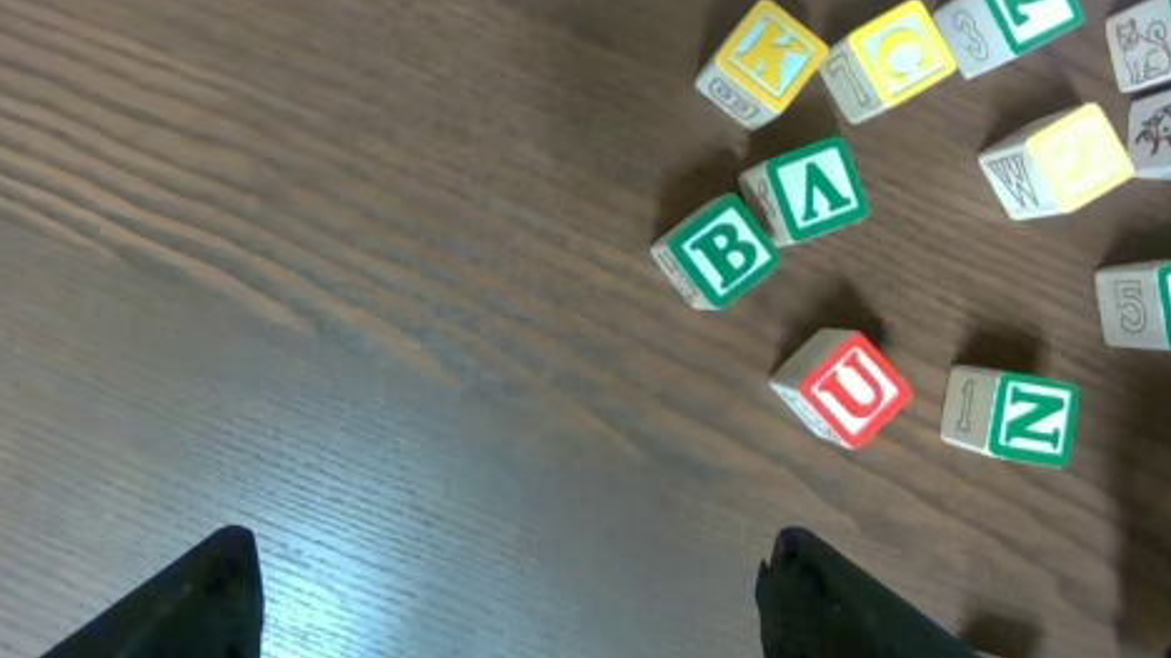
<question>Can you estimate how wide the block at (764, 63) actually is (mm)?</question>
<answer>39</answer>
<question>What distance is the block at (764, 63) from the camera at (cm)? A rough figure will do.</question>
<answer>28</answer>
